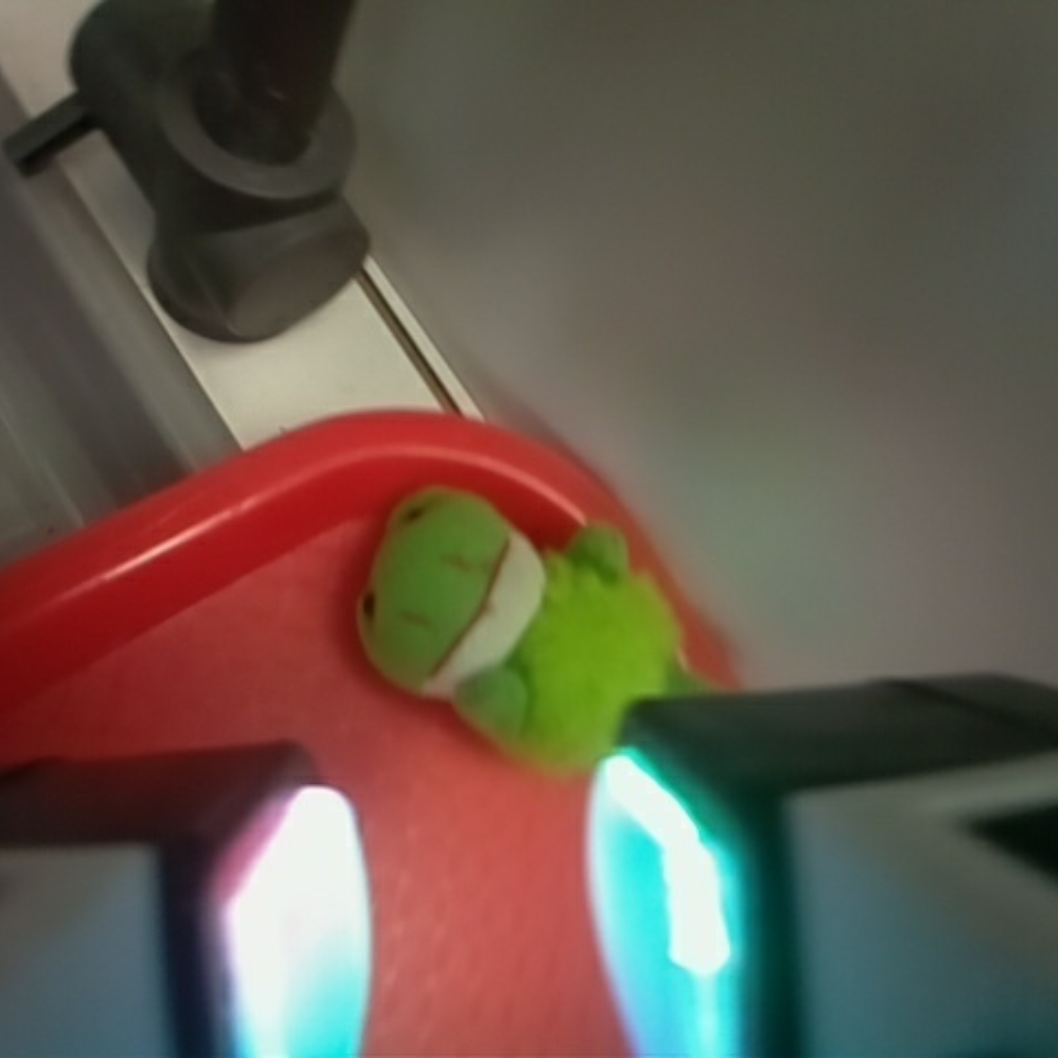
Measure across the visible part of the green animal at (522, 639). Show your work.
True size ≈ 4.5 cm
Edge pixels: (471, 725), (592, 525)
Size in pixels = √((592 - 471)² + (725 - 525)²) = 234 px
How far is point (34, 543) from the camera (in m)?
0.173
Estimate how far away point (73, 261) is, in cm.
14.4
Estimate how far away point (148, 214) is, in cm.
15.3
